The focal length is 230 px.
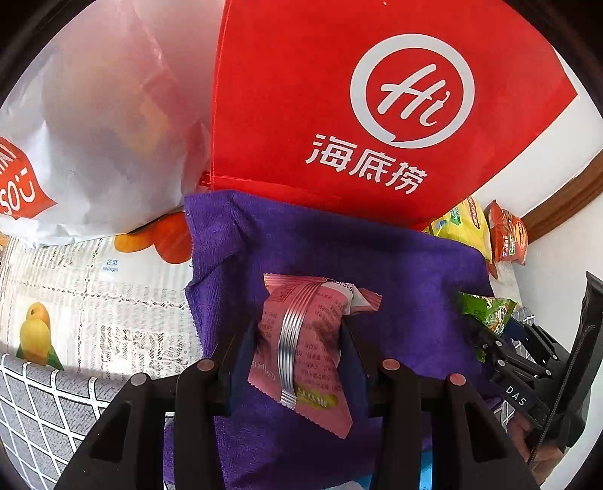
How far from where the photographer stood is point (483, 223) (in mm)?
286

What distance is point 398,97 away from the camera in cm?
9.9

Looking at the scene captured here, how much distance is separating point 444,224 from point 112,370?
0.360 meters

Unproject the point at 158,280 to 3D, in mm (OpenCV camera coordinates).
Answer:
(-110, 15, 161)

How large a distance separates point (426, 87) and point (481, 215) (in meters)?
0.309

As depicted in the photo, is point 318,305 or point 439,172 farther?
point 439,172

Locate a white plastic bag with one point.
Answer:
(101, 120)

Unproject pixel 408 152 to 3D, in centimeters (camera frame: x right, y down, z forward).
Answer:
(7.9, -7.7, 13.7)

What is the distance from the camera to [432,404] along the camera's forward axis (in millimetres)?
59

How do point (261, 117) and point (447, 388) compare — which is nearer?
point (447, 388)

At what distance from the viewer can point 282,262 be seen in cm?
19.1

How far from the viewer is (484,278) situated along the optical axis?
0.242 metres

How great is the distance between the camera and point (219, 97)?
0.099 metres

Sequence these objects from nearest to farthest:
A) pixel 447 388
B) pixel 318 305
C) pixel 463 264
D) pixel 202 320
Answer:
pixel 447 388 → pixel 318 305 → pixel 202 320 → pixel 463 264

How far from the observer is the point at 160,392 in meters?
0.061

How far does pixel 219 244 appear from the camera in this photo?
147mm

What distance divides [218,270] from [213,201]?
0.051 meters

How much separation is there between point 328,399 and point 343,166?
145 mm
